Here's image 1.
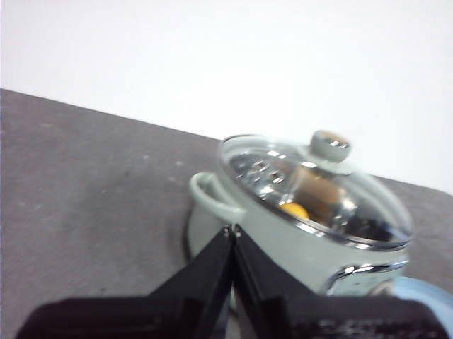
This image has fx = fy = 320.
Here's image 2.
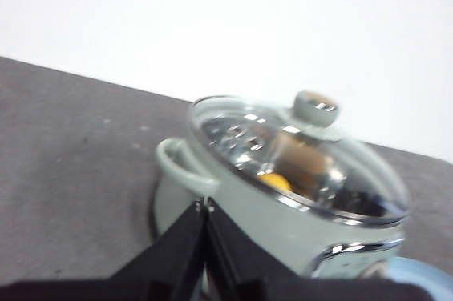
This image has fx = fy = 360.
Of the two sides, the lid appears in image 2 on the right.
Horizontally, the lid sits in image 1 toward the right.
